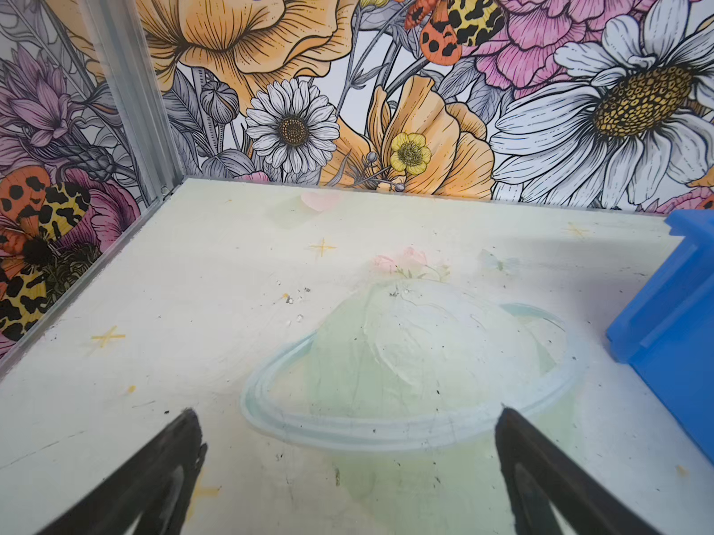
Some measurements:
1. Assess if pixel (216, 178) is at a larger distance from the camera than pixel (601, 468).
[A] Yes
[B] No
[A] Yes
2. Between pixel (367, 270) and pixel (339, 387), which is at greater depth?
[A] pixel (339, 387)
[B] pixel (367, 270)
[B] pixel (367, 270)
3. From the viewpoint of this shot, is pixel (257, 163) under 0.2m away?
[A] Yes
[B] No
[B] No
